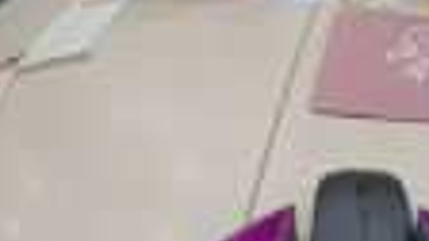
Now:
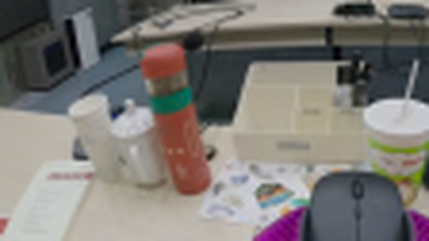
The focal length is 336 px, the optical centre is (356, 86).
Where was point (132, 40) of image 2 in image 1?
out of view
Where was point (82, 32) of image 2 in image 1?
out of view
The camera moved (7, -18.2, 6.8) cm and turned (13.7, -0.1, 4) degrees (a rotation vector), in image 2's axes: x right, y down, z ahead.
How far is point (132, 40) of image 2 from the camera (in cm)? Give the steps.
Same point in image 1: out of view, so can't triangulate
Depth by eye ≈ 156.3 cm
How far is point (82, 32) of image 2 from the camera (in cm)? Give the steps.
Same point in image 1: out of view, so can't triangulate
Depth by eye ≈ 315.4 cm
